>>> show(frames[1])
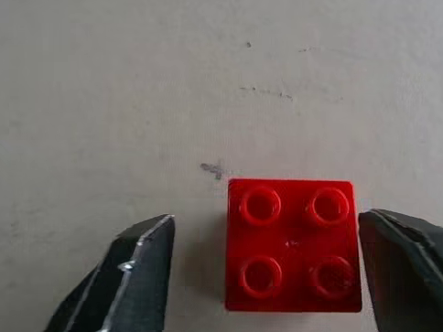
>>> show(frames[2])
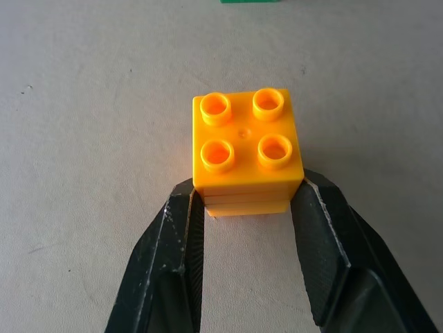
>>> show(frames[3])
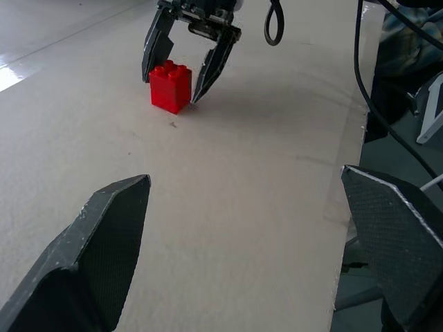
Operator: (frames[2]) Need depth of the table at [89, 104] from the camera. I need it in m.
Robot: 0.136 m.
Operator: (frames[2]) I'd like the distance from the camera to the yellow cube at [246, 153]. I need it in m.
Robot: 0.086 m.
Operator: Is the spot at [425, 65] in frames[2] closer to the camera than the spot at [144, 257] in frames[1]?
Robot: No.
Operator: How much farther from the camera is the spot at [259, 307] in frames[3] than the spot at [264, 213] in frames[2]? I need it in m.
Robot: 0.059 m.
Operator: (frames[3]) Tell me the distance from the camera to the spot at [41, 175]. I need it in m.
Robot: 0.215 m.
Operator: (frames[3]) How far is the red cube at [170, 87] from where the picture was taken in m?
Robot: 0.260 m.
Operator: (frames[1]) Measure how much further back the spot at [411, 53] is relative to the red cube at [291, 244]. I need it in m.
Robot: 0.047 m.
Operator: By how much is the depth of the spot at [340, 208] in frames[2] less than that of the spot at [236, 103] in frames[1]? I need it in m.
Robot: 0.064 m.
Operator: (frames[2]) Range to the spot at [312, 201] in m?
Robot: 0.076 m.
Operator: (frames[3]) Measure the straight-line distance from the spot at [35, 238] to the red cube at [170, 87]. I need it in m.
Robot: 0.167 m.
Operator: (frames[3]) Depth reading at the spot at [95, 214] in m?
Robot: 0.067 m.
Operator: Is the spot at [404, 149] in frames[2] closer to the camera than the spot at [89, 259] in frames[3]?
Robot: No.
